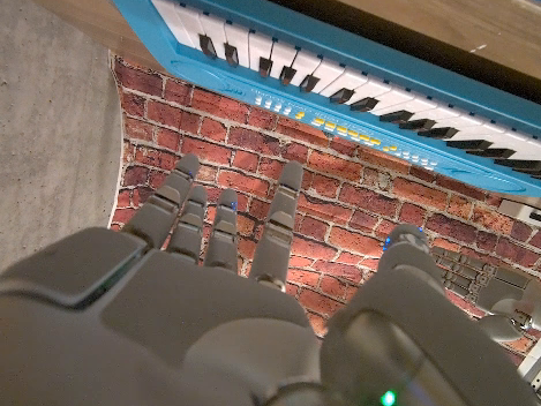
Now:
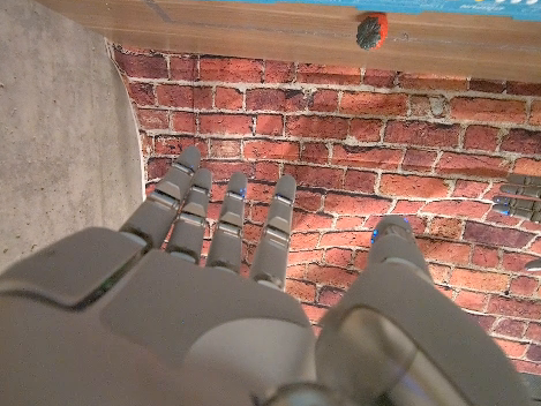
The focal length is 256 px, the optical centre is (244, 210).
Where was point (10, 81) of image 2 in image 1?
[14, 79]
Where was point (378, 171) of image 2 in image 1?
[330, 223]
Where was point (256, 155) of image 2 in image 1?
[229, 184]
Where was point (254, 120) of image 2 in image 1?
[233, 154]
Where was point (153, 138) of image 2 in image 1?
[135, 147]
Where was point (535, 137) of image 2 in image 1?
[450, 223]
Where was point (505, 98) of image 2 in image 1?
[434, 187]
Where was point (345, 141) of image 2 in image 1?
[307, 191]
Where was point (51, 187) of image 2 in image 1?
[27, 179]
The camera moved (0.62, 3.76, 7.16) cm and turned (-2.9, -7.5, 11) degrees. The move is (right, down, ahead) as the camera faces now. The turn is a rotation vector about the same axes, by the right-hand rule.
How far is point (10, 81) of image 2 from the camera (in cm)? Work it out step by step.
Same point in image 1: (14, 79)
Lens distortion: small, but non-square pixels can throw off triangulation
Depth by eye ~ 42.9 cm
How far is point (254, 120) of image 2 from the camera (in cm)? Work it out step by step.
Same point in image 1: (233, 154)
Lens distortion: small, but non-square pixels can throw off triangulation
Depth by eye ~ 80.7 cm
